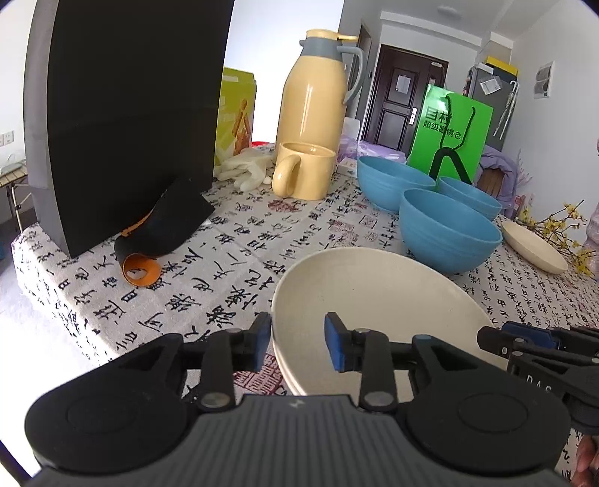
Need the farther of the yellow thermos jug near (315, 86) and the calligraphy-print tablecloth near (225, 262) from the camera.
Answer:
The yellow thermos jug.
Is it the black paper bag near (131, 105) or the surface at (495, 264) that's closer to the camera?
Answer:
The black paper bag near (131, 105).
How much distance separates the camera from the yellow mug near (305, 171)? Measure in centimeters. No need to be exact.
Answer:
42 centimetres.
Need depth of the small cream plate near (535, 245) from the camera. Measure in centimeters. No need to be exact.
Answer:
50 centimetres.
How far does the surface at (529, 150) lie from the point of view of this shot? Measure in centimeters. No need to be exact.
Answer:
170 centimetres.
